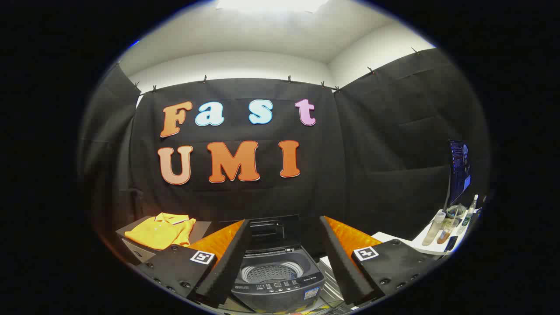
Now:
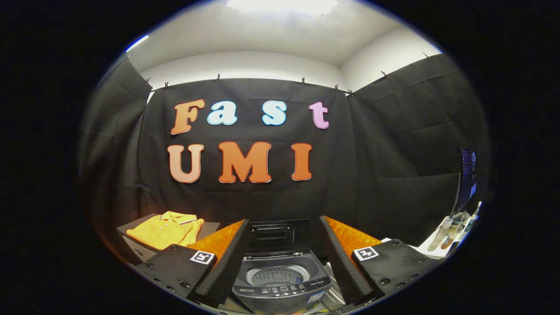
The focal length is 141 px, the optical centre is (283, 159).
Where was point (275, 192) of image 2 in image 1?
[265, 189]
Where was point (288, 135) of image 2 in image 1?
[275, 133]
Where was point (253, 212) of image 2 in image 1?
[244, 210]
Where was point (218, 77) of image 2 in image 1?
[205, 78]
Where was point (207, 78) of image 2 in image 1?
[194, 80]
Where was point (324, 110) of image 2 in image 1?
[311, 107]
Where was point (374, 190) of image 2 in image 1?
[363, 184]
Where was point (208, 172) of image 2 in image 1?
[198, 172]
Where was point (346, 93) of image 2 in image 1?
[333, 90]
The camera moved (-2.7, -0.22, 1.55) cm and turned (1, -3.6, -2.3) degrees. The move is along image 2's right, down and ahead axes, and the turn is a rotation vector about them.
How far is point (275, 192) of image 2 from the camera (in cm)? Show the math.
In image 1: (265, 189)
Lens distortion: too large to triangulate
Estimated depth ≈ 101.6 cm
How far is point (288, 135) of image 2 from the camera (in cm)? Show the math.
In image 1: (275, 133)
Lens distortion: small
Corrected for the turn = (275, 133) rotated by (-1, 3.6, 2.3) degrees = (285, 135)
Parallax in x = 285 - 288 = -3 px, too small to triangulate
Estimated depth ≈ 108.4 cm
